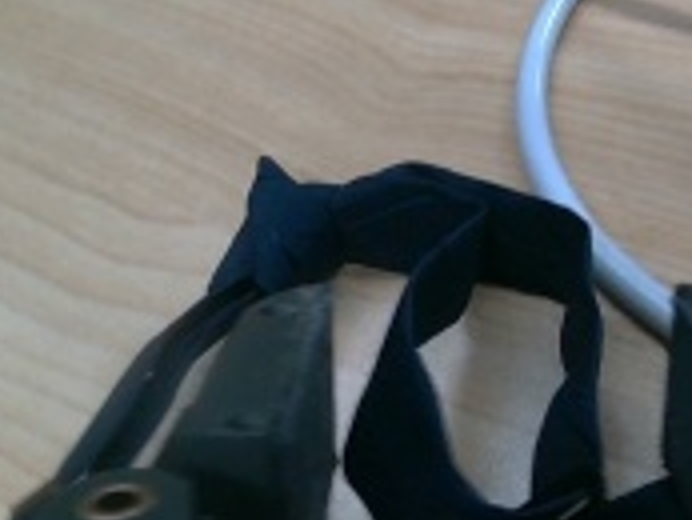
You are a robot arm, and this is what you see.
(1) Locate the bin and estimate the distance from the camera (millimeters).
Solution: bin not visible
